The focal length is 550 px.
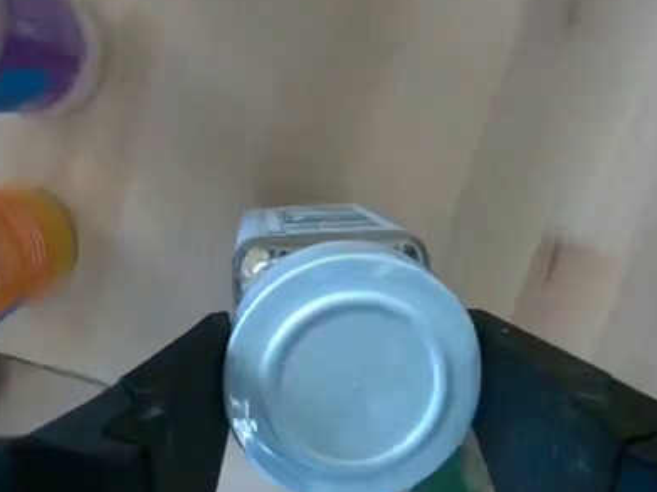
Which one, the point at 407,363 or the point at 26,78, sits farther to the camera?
the point at 26,78

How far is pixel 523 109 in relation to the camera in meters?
0.244

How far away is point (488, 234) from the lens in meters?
0.255

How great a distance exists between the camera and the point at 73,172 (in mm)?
204

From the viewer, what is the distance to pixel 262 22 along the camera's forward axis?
19.5 cm

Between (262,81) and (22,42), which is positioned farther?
(262,81)

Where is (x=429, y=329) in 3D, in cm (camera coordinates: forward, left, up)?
(9.0, -1.6, -1.4)

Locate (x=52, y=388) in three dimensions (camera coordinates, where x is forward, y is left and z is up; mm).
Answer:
(267, 139, -72)

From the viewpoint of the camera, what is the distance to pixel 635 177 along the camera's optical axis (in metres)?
0.251

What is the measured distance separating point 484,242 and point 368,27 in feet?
0.373

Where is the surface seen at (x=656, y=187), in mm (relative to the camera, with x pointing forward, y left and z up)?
(252, -148, 27)

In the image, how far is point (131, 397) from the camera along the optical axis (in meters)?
0.068

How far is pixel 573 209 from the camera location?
25.4 centimetres

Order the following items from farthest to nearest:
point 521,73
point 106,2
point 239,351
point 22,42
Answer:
point 521,73, point 106,2, point 22,42, point 239,351

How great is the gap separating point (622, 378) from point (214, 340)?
0.248 m

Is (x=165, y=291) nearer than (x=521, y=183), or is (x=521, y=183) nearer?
(x=165, y=291)

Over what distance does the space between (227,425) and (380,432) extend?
2.7 cm

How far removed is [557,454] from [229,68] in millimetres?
170

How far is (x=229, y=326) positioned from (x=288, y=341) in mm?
13

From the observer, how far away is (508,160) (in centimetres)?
24.9

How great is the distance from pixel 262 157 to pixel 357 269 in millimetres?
125

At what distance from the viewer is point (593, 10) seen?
0.775ft

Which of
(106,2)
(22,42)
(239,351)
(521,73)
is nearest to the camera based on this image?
(239,351)
